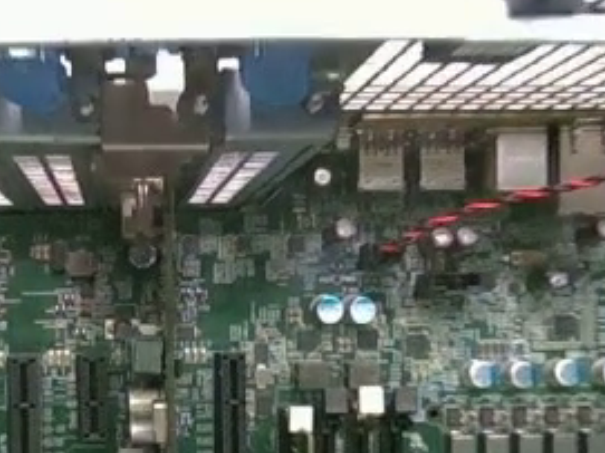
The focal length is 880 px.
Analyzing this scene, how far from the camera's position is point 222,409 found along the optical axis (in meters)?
0.26

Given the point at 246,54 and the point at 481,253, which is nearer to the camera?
the point at 246,54

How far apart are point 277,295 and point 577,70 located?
0.343ft

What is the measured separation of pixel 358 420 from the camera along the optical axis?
26.4cm

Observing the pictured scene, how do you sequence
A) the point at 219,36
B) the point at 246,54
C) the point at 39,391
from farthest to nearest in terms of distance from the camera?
the point at 39,391 > the point at 246,54 > the point at 219,36

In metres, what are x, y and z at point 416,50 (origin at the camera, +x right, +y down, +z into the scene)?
(0.022, -0.036, 0.191)

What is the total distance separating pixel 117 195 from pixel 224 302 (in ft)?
0.18

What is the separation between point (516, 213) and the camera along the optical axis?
28.4cm

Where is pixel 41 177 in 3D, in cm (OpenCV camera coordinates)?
(-5.9, -1.1, 19.6)

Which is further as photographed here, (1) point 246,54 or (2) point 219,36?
(1) point 246,54

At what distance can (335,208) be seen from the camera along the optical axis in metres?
0.27

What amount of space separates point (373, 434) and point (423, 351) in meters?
0.03

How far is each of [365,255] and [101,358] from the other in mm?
85

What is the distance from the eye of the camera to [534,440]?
274 millimetres

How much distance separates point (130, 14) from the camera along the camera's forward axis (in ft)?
0.38

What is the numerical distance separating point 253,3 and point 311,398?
169 mm

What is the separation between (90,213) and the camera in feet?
0.85

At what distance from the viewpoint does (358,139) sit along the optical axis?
0.855 ft

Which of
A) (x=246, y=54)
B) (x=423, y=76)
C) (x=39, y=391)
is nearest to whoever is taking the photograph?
(x=246, y=54)

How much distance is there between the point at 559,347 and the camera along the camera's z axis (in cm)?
28.5

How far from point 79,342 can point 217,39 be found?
0.519 feet

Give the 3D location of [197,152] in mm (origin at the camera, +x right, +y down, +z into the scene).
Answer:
(-20, -14, 164)

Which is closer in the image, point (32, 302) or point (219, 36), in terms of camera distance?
point (219, 36)
